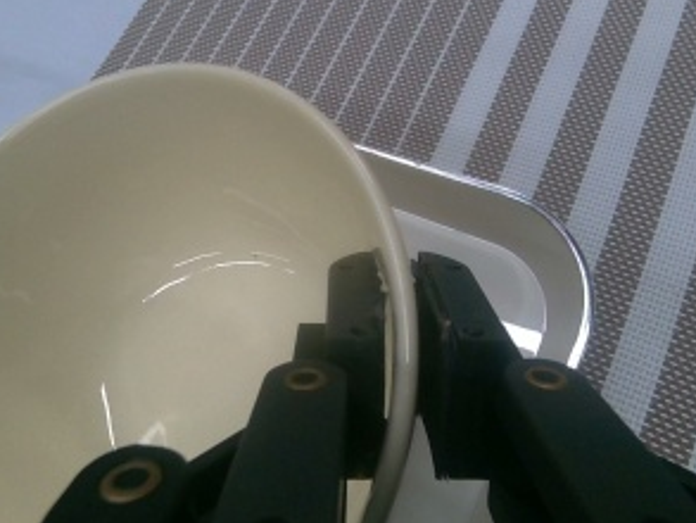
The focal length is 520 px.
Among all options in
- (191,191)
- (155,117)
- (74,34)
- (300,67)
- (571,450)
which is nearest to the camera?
(571,450)

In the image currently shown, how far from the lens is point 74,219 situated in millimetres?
127

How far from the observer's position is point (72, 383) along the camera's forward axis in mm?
140

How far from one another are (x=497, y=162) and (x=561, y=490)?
12.3cm

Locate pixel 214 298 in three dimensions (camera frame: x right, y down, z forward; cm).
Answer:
(-4.0, 1.1, 15.4)

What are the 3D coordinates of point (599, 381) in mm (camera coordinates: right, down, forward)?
(65, 31, 133)

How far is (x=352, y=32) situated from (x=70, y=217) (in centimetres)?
12.3

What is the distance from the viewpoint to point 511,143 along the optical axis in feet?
0.532

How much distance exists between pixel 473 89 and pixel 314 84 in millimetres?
57

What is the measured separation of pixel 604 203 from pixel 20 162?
0.493 feet

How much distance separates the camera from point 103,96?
104 millimetres

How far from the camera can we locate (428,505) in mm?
130

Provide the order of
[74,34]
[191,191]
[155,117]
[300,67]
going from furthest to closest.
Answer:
[74,34] > [300,67] > [191,191] > [155,117]

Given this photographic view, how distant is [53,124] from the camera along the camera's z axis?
107mm

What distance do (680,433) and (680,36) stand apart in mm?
122

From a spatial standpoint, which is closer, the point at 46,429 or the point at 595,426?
the point at 595,426

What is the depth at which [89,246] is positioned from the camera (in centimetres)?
13.5

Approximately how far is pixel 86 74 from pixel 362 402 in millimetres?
210

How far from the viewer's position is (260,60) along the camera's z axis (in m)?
0.199

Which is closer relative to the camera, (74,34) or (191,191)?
(191,191)

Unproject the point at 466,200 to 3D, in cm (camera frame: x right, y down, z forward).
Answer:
(3.3, -1.7, 14.5)

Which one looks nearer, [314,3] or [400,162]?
[400,162]

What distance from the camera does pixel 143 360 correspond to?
0.151 m
